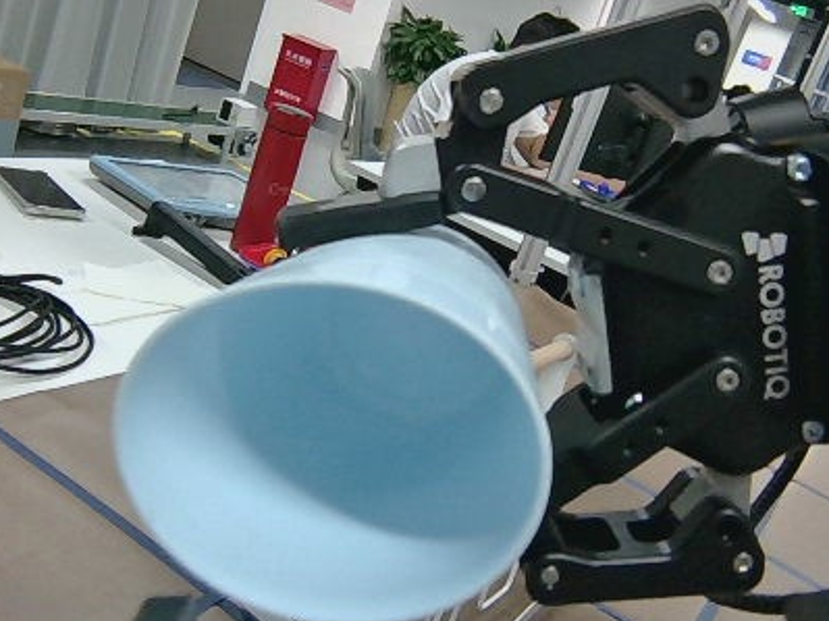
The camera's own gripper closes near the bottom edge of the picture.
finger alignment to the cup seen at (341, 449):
left 0.032 m; up 0.010 m
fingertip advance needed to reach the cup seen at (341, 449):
0.057 m
